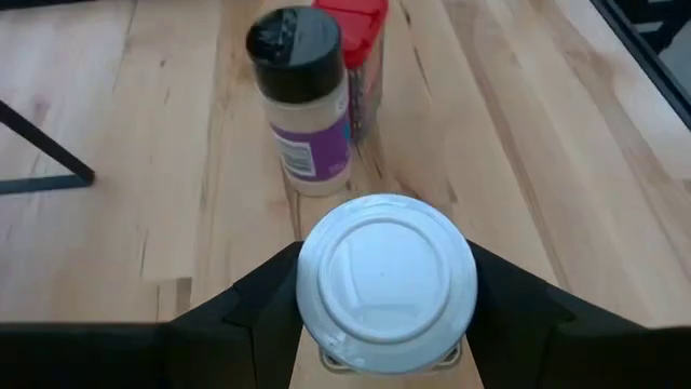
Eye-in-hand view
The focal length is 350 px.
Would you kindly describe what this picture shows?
A gripper's dark fingers are on either side of a round white-topped object above a light wooden surface, with a black-capped seasoning-style bottle and a red-lidded container standing behind it.
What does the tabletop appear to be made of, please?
Wood
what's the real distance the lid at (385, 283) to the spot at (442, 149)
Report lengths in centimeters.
Around 19.6cm.
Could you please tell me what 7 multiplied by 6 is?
Seven multiplied by six is 42.
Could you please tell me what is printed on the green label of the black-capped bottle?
The label is purple, with a barcode.
